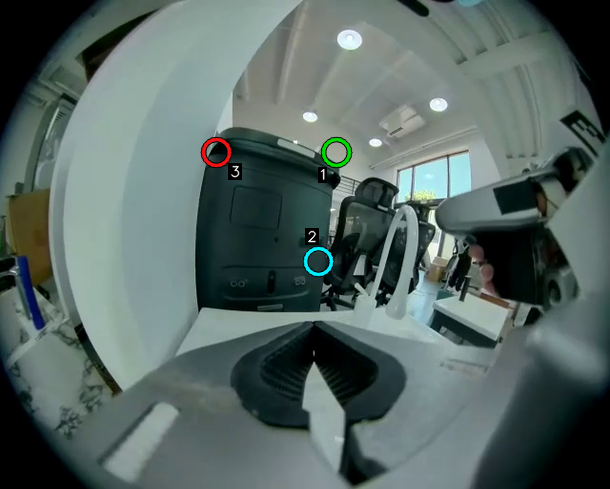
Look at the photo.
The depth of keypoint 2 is 60 centimetres.
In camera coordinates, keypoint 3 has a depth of 36 centimetres.
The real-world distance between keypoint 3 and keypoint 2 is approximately 55 centimetres.
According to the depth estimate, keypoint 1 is 512 centimetres from the camera.
